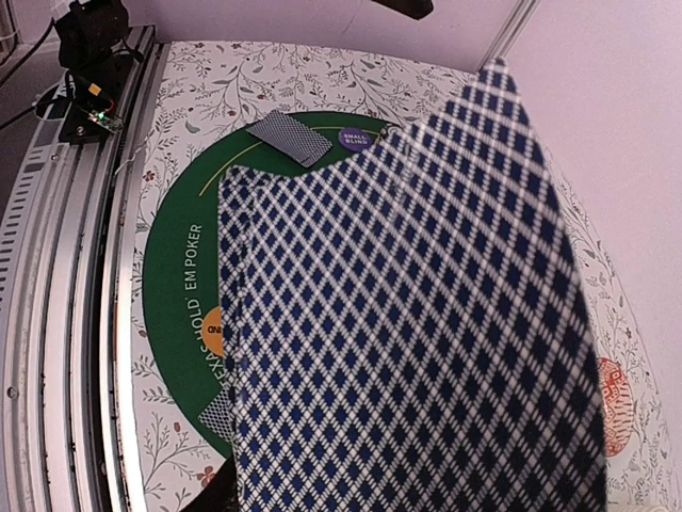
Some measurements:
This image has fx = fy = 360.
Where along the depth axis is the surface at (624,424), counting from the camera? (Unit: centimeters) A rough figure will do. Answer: 31 cm
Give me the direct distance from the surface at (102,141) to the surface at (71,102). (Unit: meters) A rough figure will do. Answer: 0.10 m
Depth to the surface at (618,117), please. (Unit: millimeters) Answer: 469 mm
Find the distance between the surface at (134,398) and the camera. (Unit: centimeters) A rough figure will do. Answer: 25 cm
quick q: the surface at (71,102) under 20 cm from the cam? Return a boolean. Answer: false
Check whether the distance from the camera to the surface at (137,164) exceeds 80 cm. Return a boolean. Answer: false
